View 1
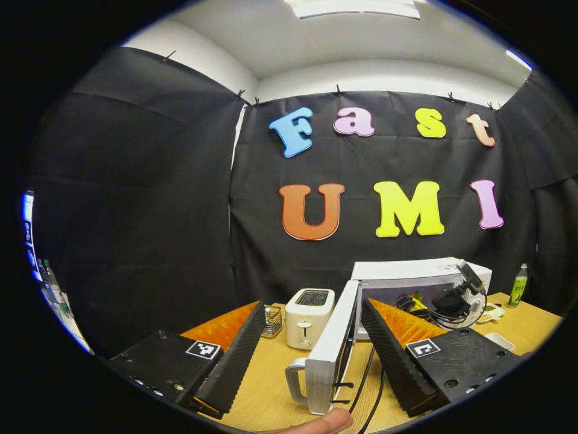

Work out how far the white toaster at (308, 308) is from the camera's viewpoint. about 17.0 in
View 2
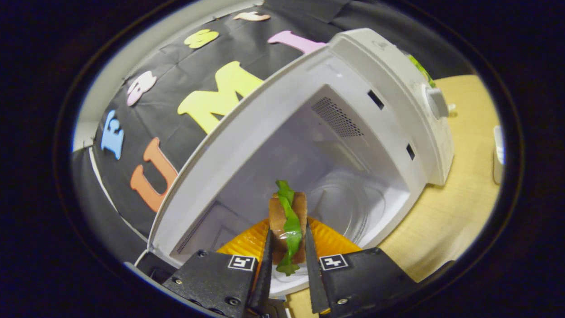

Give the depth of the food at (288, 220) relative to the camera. about 4.4 in
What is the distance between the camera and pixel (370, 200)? about 7.4 in
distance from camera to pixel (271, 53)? about 17.8 in
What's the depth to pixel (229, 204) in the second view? about 15.9 in
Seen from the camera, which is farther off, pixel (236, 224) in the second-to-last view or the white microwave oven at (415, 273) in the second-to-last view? pixel (236, 224) in the second-to-last view
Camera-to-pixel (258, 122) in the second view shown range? about 4.0 in
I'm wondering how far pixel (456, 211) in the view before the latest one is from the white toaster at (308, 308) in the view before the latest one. about 32.0 in
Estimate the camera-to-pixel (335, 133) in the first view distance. about 35.7 in
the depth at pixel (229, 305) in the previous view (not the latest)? about 34.6 in
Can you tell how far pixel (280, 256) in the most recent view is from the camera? about 3.9 in
